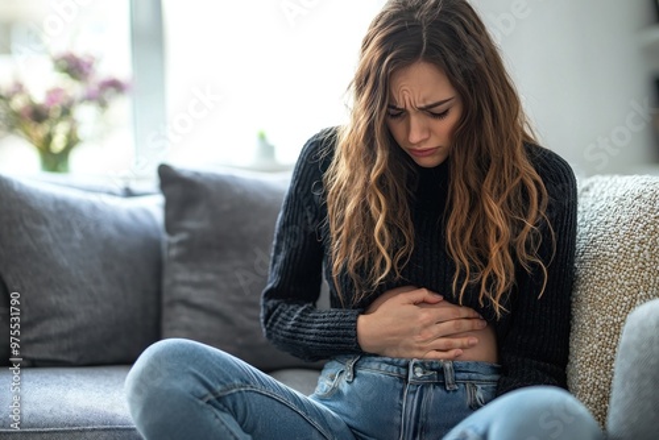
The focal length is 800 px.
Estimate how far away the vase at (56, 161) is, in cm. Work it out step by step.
Edges: (41, 161), (68, 161)
Physical span ≈ 8.2 cm
Span in pixels = 68 − 41 = 27 px
Distance from the camera = focal length × physical span / span in pixels = 800 × 8.2 / 27 = 243.0 cm
